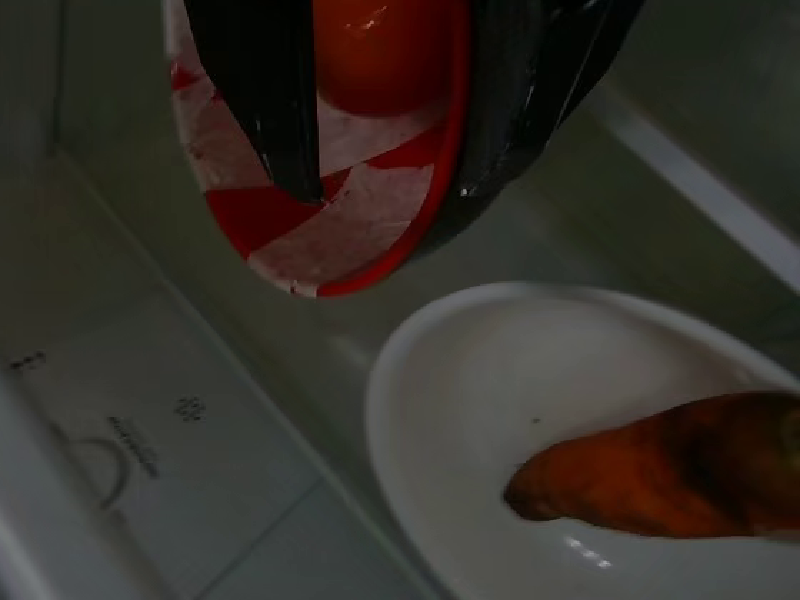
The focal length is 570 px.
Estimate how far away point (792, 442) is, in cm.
11.4
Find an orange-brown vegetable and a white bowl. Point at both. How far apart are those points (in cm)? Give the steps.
Orange-brown vegetable: at (706, 467), depth ~ 13.1 cm
White bowl: at (506, 370), depth ~ 19.9 cm
Gap across the image ~ 3.0 cm
Depth gap = 19.9 - 13.1 = 6.8 cm
Distance = sqrt(gap across the image**2 + depth gap**2) = sqrt(3.0**2 + 6.8**2) = 7.4 cm
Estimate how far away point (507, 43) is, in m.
0.069
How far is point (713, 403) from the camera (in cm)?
13.6
